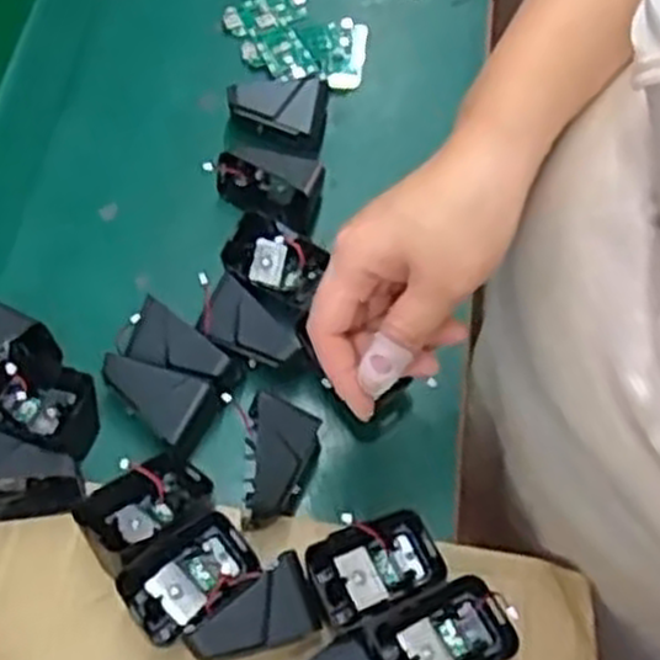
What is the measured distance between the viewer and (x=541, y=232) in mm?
398

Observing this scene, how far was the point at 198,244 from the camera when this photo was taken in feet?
2.109

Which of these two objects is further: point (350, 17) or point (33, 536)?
point (350, 17)

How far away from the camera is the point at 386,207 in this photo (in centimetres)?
39.6

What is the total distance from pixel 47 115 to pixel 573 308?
1.376ft

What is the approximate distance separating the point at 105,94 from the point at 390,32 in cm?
22.0

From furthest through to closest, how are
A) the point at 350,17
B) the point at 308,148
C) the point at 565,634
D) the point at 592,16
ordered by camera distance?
the point at 350,17, the point at 308,148, the point at 565,634, the point at 592,16

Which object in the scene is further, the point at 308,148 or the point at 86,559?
the point at 308,148

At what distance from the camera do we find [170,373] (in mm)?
533

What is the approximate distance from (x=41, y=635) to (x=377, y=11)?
0.485 metres

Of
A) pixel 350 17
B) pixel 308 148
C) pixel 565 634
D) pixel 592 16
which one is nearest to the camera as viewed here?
pixel 592 16

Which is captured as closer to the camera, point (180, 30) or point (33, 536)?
point (33, 536)

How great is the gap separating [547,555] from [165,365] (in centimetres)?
22.9

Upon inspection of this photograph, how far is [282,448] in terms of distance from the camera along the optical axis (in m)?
0.523

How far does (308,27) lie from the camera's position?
2.266 feet

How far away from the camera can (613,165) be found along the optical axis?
36.9 cm

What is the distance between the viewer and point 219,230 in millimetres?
645

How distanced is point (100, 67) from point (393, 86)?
0.217 meters

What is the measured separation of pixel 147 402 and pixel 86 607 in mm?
110

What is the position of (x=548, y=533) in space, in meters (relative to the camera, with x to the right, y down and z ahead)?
(0.113, 0.104, 0.522)

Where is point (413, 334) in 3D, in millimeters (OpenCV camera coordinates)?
(34, 1, 404)

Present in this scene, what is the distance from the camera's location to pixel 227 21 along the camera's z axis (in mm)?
691

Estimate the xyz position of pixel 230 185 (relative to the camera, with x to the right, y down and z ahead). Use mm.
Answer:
(-65, -95, 608)
